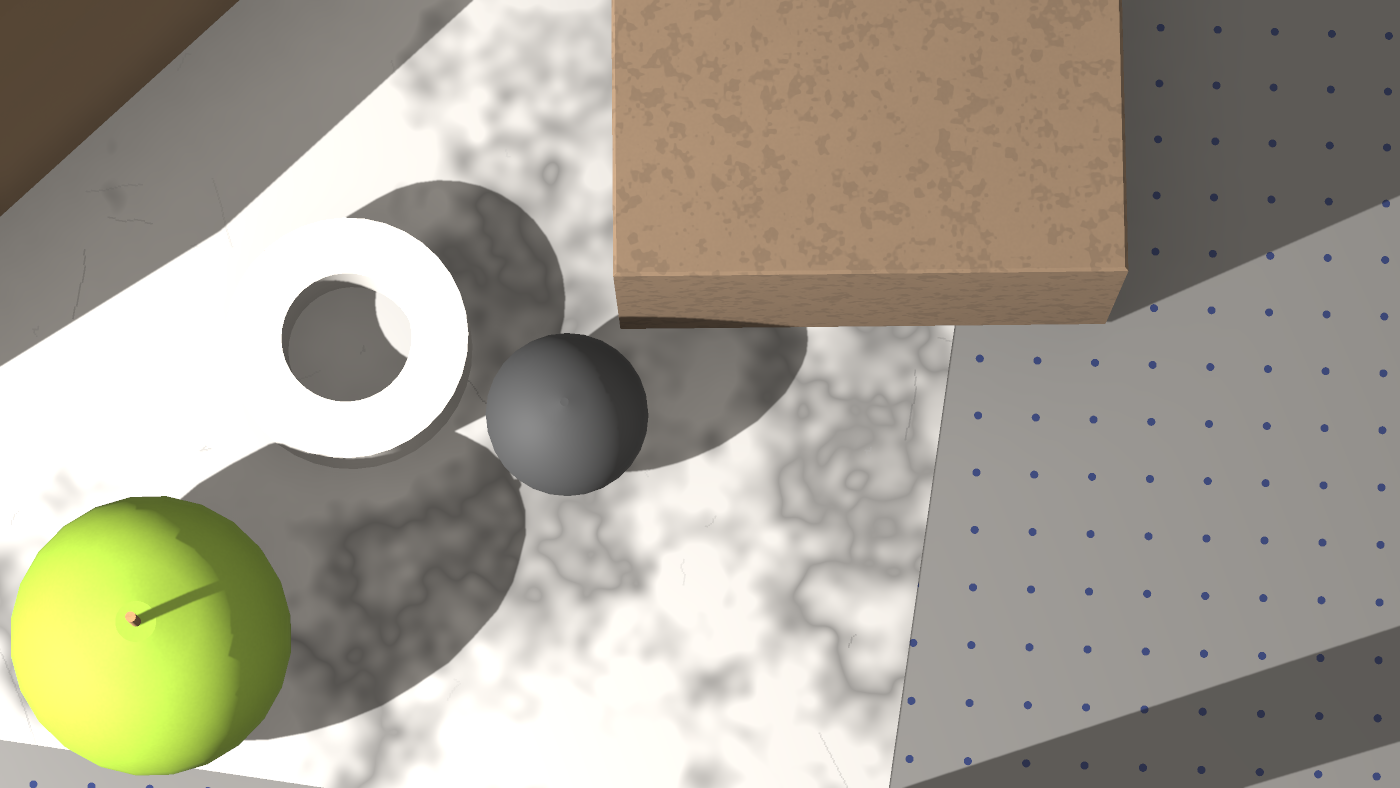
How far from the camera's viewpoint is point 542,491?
1195 mm

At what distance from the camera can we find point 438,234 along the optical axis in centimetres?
122.4

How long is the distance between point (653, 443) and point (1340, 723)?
18.3 centimetres

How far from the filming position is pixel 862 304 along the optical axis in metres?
1.188

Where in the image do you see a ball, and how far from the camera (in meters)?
(567, 414), 1.176 meters

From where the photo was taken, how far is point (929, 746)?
47.36 inches

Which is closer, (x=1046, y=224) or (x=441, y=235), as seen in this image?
(x=1046, y=224)

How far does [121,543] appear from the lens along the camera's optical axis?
115.5 cm

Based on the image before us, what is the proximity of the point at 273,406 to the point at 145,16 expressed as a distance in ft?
0.329

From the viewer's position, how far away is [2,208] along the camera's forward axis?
1221 mm

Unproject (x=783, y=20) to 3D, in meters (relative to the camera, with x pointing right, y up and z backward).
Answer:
(0.020, 0.088, -1.156)

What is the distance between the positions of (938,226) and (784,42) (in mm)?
57

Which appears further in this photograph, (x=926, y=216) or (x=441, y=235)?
(x=441, y=235)

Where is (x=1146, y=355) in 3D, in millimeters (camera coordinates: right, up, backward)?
(111, 10, -1218)

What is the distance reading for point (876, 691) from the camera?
120.5 centimetres

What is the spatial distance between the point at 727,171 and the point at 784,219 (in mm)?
18

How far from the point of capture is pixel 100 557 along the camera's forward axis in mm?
1153
